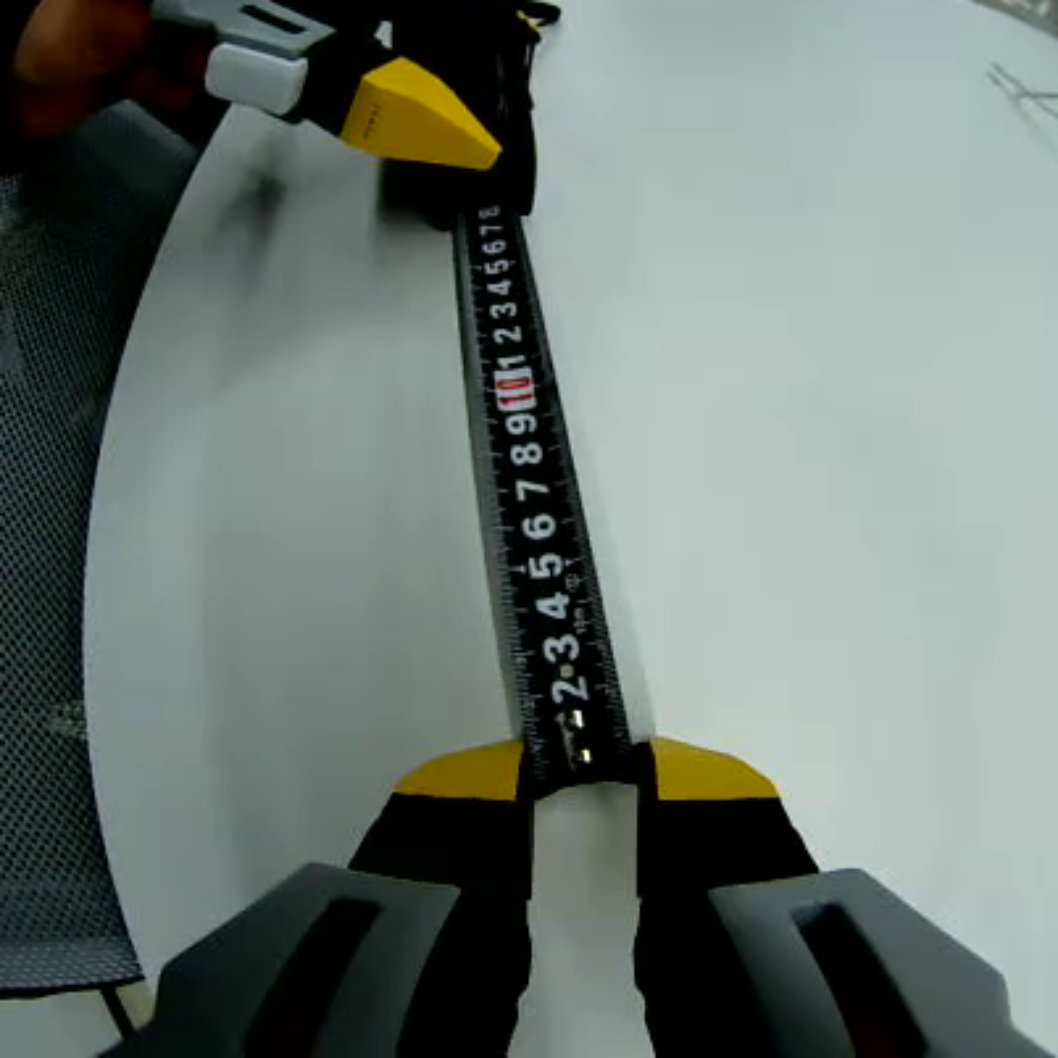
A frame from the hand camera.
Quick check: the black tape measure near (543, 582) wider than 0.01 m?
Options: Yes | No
Yes
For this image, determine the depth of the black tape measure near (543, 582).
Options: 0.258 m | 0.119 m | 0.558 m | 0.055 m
0.119 m
